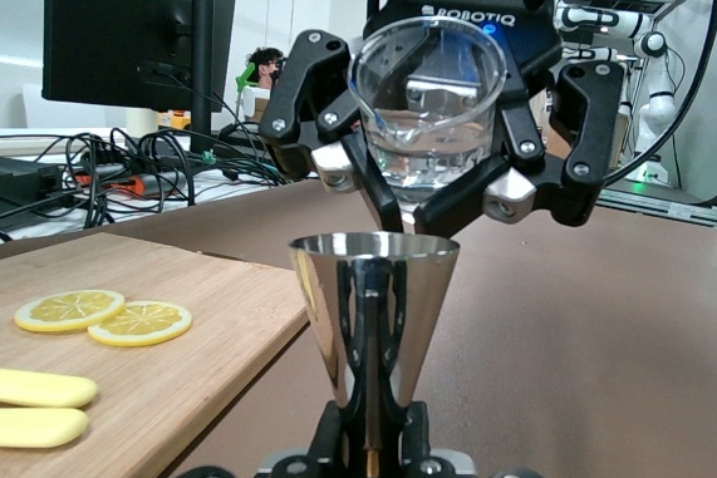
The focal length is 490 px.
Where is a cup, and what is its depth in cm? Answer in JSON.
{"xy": [425, 74], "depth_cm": 19.6}
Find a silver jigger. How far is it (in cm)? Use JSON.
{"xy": [372, 285], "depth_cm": 10.8}
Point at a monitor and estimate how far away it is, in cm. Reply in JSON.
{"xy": [138, 11], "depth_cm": 87.5}
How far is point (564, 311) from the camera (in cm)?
49.9
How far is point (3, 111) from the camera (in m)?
2.099
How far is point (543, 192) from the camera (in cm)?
20.6
